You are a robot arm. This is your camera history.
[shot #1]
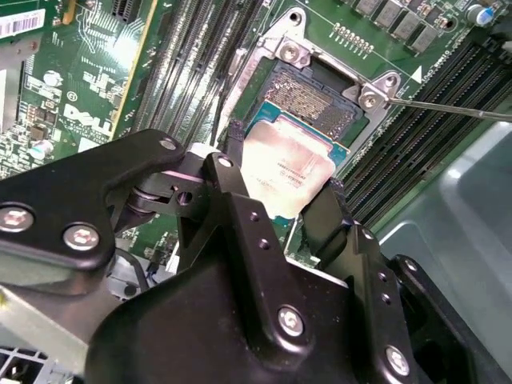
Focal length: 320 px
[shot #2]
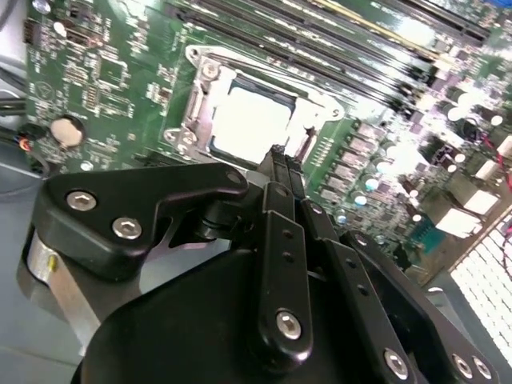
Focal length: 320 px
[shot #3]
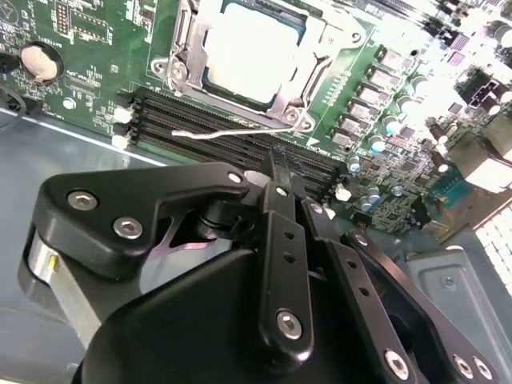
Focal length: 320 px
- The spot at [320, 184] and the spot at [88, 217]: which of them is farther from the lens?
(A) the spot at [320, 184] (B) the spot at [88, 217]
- (A)
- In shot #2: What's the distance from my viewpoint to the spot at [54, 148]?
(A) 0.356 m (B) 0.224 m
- (B)
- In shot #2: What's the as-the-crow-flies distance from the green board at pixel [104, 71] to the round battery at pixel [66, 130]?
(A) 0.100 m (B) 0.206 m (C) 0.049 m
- (C)
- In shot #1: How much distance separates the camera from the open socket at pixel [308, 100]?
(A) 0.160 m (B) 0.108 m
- (A)
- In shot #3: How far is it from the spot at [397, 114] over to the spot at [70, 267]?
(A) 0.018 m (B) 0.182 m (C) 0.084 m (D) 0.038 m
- (B)
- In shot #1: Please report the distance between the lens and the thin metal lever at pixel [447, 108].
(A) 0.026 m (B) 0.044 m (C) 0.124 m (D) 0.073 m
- (C)
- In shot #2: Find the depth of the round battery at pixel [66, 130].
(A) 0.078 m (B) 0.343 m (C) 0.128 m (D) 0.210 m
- (D)
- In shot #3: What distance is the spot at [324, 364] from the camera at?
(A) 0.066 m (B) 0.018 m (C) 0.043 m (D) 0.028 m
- (A)
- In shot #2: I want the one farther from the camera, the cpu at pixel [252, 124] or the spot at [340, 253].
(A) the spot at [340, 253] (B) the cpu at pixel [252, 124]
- (B)
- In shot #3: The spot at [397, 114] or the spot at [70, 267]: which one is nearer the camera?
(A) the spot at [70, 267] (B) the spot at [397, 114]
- (A)
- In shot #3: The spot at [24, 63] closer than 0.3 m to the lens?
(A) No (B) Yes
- (B)
